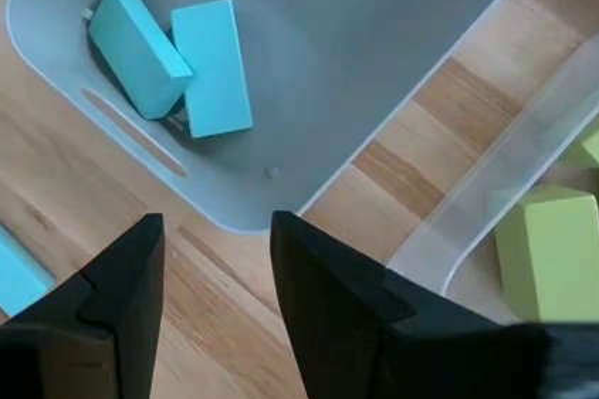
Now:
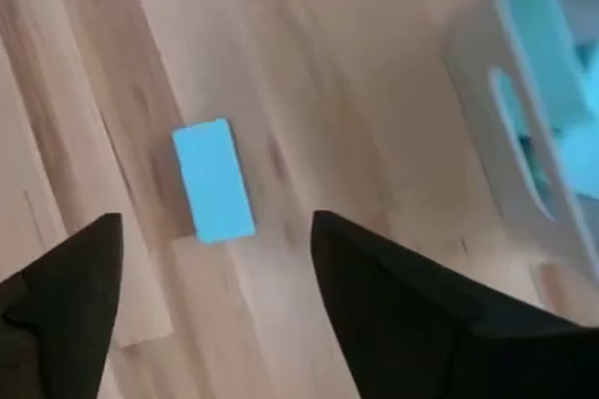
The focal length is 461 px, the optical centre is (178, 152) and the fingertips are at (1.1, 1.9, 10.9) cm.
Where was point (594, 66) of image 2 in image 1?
[173, 37]
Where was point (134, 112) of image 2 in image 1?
out of view
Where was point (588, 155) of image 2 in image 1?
[208, 104]
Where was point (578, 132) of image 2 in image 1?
[191, 92]
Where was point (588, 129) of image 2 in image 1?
[197, 86]
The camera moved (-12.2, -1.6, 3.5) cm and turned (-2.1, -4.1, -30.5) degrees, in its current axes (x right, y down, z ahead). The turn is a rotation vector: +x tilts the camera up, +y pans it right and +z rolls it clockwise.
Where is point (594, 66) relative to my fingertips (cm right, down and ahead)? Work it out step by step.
Match in image 1: (173, 37)
Lens distortion: small
Corrected for the turn = (173, 37) rotated by (2.1, 4.1, 30.5) degrees = (269, 41)
Disparity in x = 269 − 594 = -325 px
Pixels from centre = 269 − 178 = 91 px
Depth = (focal length × move right − pixels from centre × move ahead) ÷ disparity = (461 × (-12.2) − 91 × 3.5) ÷ (-325) = (-5624.2 − 318.5) ÷ (-325) = -5942.7 ÷ (-325) = 18.3 cm
Right of the camera ≈ 16.7 cm
Down from the camera ≈ -3.5 cm
From the fingertips = (right, down, depth) − fingertips = (16.7, -3.5, 18.3) − (1.1, 1.9, 10.9) = (15.6, -5.4, 7.4) cm
Is that point where the fingertips would close? no
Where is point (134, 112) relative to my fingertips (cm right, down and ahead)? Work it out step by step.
Match in image 1: out of view, so can't triangulate
Estimated depth ≈ 25.9 cm
Right of the camera = (x − centre x) × depth ÷ focal length = (134 − 178) × 25.9 ÷ 461 = -2.5 cm
Down from the camera = (y − centre y) × depth ÷ focal length = (112 − 152) × 25.9 ÷ 461 = -2.2 cm
From the fingertips = (right, down, depth) − fingertips = (-2.5, -2.2, 25.9) − (1.1, 1.9, 10.9) = (-3.6, -4.1, 15.0) cm
Is that point where the fingertips would close? no
